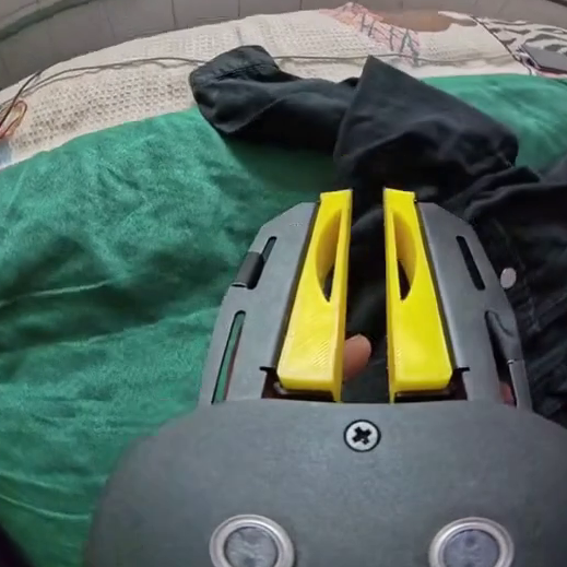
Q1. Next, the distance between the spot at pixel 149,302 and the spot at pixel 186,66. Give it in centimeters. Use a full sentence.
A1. The spot at pixel 186,66 lies at a distance from the spot at pixel 149,302 of about 27.5 cm.

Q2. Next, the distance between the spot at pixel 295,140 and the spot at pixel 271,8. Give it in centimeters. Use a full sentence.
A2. The spot at pixel 271,8 lies at a distance from the spot at pixel 295,140 of about 86.6 cm.

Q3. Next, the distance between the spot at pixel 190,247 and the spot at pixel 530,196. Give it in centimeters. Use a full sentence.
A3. The spot at pixel 530,196 lies at a distance from the spot at pixel 190,247 of about 27.8 cm.

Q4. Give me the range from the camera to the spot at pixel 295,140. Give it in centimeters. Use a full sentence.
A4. The camera is separated from the spot at pixel 295,140 by 23.2 cm.

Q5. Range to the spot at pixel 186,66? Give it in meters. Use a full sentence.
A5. The depth of the spot at pixel 186,66 is 0.305 m.

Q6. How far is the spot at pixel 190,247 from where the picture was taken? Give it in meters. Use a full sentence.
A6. The spot at pixel 190,247 appears at a camera distance of 0.229 m.

